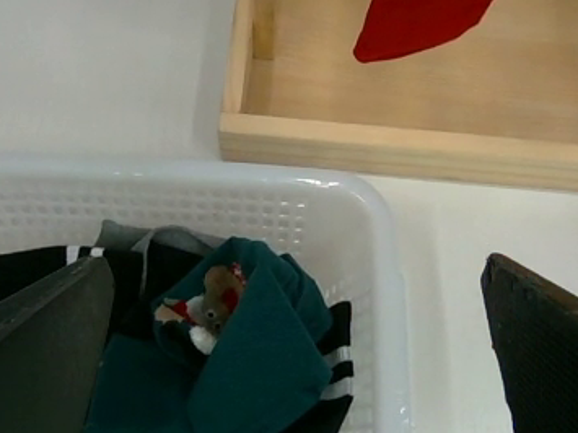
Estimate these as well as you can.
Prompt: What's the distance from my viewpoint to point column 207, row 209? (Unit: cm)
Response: ~39.9 centimeters.

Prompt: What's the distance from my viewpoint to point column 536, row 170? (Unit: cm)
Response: ~46.3 centimeters.

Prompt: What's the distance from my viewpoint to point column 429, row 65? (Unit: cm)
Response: ~52.6 centimeters.

